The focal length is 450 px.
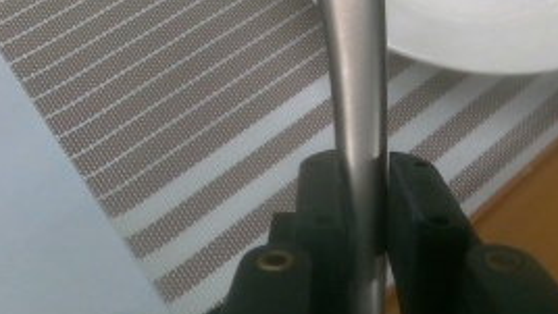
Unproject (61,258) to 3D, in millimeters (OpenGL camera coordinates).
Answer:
(-91, -43, -199)

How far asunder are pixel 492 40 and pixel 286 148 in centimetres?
10.8

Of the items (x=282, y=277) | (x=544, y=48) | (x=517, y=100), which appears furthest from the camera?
(x=517, y=100)

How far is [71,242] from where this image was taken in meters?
0.201

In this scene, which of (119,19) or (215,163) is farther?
(119,19)

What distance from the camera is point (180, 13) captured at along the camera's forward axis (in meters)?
0.241

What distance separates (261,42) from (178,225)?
3.92 inches

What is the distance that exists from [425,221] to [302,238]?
2.0 cm

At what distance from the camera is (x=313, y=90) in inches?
8.69

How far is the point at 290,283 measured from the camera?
65 mm

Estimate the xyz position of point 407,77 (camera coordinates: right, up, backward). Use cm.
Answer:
(6.4, 3.9, -22.1)

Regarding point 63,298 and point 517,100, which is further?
point 517,100

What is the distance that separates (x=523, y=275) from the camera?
63 mm

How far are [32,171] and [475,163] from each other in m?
0.203

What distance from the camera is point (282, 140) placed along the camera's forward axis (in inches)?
8.38

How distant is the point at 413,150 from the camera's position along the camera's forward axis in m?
0.207

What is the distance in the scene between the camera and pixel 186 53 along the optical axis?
232 mm

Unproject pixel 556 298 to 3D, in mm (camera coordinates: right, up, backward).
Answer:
(38, -19, -58)

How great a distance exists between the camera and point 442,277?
0.236ft

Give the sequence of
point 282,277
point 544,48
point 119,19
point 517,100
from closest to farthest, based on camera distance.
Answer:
1. point 282,277
2. point 544,48
3. point 517,100
4. point 119,19

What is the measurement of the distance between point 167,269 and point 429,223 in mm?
147

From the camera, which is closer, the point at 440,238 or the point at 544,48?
the point at 440,238

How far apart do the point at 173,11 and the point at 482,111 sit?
0.165m
